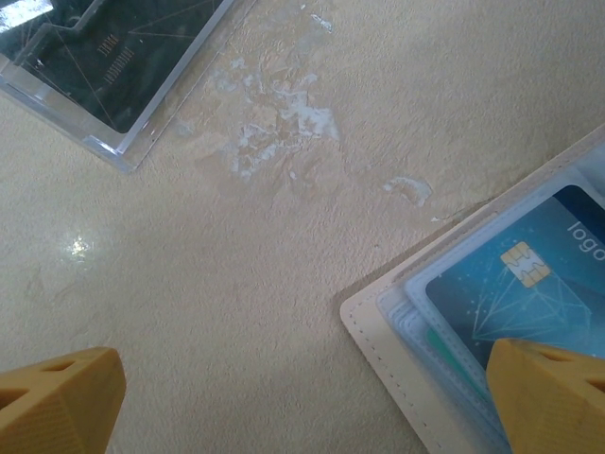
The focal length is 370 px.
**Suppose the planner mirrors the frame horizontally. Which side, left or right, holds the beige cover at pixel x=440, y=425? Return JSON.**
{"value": "left"}

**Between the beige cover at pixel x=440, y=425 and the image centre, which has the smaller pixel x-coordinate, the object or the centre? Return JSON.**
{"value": "the centre"}

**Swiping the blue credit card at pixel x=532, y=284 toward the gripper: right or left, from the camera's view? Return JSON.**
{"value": "left"}

